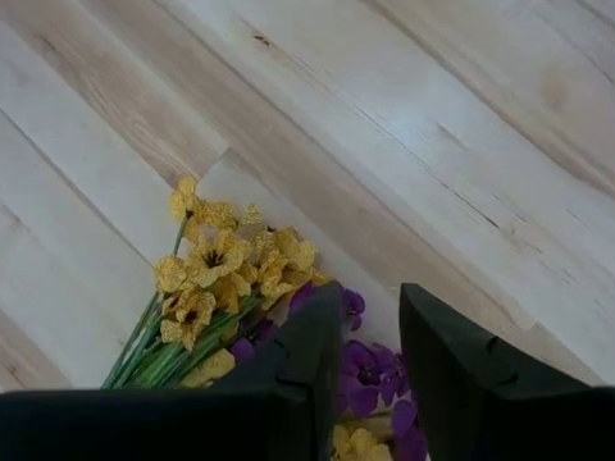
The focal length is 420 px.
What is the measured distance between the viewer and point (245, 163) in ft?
0.818

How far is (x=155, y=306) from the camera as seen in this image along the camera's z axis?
23.8 cm

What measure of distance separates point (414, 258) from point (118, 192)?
0.186 meters

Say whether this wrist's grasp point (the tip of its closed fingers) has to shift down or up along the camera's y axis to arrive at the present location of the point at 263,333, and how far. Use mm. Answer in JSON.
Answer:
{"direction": "down", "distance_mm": 37}

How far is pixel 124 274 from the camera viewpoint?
0.871 feet

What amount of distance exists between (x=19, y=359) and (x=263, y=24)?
0.264 metres

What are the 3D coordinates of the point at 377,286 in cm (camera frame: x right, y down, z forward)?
(3.9, 3.1, 23.1)

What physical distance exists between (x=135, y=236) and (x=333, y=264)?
12.6 cm

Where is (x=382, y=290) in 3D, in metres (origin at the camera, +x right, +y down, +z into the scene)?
(0.042, 0.033, 0.230)

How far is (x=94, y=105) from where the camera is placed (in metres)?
0.272

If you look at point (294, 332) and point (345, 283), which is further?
point (345, 283)

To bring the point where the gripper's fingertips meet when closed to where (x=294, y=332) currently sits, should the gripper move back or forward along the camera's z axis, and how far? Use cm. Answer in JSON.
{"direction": "back", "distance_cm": 3.2}

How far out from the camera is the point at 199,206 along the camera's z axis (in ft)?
0.739

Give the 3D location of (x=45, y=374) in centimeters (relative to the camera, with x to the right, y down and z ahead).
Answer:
(-16.9, 9.3, 27.7)

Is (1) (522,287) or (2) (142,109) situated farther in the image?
(2) (142,109)

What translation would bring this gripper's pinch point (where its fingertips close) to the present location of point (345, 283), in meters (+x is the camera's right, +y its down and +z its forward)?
(0.005, 0.011, 0.126)

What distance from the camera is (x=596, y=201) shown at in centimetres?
20.7

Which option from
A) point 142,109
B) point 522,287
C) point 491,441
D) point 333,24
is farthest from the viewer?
point 142,109

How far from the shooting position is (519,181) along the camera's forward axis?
0.706 ft

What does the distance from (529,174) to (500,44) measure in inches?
2.86

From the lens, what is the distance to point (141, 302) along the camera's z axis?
0.262 m

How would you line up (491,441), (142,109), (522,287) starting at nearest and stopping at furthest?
(491,441), (522,287), (142,109)

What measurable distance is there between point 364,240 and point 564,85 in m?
0.134

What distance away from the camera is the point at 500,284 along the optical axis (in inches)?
8.52

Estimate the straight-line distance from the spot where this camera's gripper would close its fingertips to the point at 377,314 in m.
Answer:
0.127

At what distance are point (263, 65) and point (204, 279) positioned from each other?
13.3 centimetres

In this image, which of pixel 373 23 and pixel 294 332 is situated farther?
pixel 373 23
